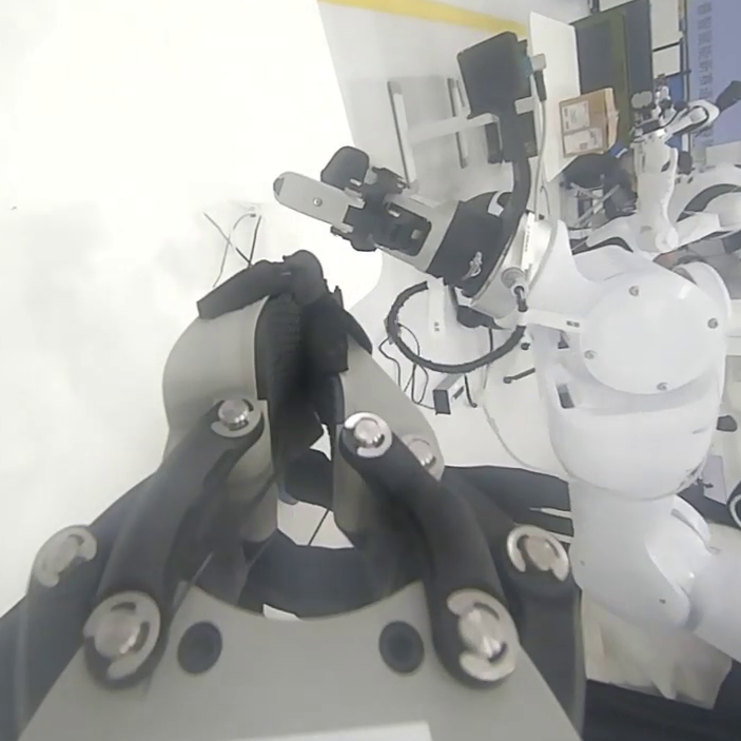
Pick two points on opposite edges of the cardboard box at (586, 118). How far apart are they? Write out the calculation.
Real size ≈ 23.5 cm
Edges: (580, 97), (596, 151)
Apparent size = √((596 − 580)² + (151 − 97)²) = 56 px
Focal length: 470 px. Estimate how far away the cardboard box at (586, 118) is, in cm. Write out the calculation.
Depth = focal length × real size / apparent size = 470 × 23.5 / 56 = 197.2 cm
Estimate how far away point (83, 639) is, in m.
0.06
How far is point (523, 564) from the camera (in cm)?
7.3
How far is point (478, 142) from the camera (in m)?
2.86
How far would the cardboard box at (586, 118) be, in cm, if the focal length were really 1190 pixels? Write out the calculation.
Depth = focal length × real size / apparent size = 1190 × 23.5 / 56 = 499.4 cm
